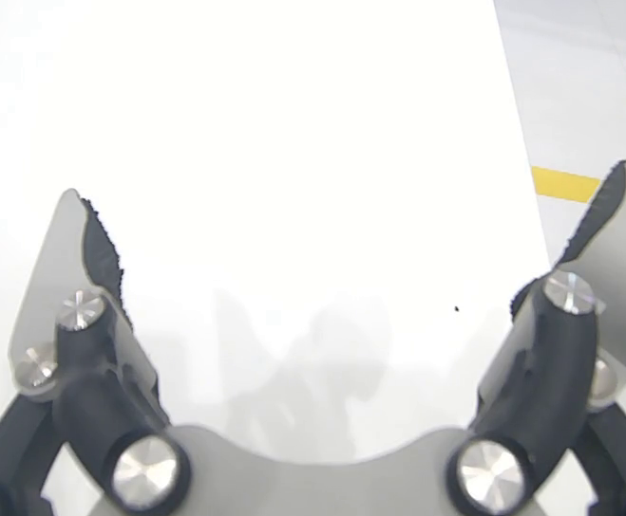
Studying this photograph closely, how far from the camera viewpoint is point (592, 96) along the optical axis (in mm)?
1396

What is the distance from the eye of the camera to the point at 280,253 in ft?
0.758

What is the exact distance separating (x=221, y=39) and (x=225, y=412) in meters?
0.222

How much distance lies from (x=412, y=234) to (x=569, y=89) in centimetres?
150.0

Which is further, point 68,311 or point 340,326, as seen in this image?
point 340,326

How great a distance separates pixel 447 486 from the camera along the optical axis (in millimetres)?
63

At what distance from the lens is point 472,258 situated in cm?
24.7

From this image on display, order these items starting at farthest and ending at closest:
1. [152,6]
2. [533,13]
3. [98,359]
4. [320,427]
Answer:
[533,13] → [152,6] → [320,427] → [98,359]

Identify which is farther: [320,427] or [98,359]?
[320,427]

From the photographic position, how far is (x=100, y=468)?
0.070m

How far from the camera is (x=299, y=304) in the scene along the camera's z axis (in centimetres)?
22.3

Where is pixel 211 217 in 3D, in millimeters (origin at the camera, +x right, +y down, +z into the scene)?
(-51, -20, 232)

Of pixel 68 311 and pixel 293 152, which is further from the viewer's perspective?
pixel 293 152

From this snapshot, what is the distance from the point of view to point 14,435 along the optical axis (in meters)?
0.085

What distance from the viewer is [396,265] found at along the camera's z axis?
0.238 metres

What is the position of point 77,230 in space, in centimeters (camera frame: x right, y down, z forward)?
(-5.1, -0.6, 9.9)

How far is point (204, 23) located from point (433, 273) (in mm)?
218

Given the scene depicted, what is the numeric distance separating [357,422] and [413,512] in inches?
5.92

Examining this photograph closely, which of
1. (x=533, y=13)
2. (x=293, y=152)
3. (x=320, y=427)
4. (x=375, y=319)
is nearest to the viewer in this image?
(x=320, y=427)

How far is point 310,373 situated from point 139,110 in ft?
0.556

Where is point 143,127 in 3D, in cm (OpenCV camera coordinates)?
(-9.4, -7.2, 24.6)

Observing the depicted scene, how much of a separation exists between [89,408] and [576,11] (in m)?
2.106

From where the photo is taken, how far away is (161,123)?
24.9cm
